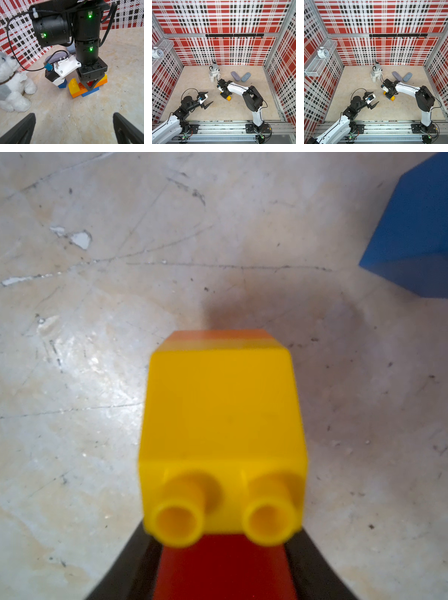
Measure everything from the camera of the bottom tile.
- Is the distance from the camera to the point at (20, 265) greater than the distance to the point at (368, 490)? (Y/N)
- N
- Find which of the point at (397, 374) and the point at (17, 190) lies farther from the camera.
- the point at (397, 374)
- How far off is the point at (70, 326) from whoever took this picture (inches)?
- 4.1 inches
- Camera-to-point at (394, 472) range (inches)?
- 5.1 inches
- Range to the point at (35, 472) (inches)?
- 4.8 inches
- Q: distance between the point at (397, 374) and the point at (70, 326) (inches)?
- 5.7 inches
